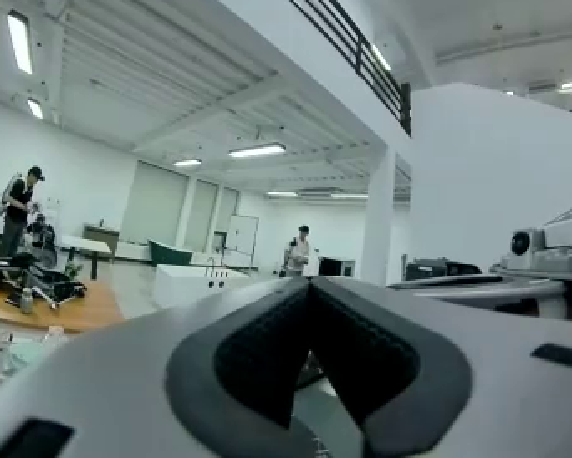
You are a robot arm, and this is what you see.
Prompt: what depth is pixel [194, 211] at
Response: roughly 631.5 centimetres

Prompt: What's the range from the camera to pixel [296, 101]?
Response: roughly 253.6 centimetres

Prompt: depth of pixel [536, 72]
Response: roughly 401.4 centimetres

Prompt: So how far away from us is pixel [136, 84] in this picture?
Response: roughly 258.3 centimetres

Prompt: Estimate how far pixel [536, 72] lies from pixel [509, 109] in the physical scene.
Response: roughly 437.6 centimetres

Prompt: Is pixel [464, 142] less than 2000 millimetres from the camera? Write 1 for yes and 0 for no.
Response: 0

